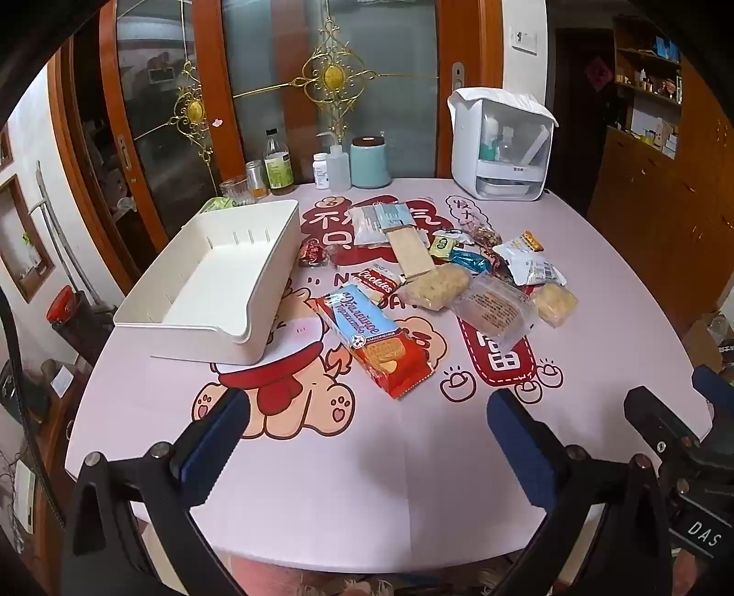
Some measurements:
Of the white pouch near (532, 266) and the green-labelled bottle near (277, 162), nearest the camera position is the white pouch.
Relative to the camera, the teal canister near (369, 162) sits at a depth of 663 millimetres.
Between the pink table near (367, 458) and the squeeze bottle near (337, 165), the nearer to the camera turns out to be the pink table.
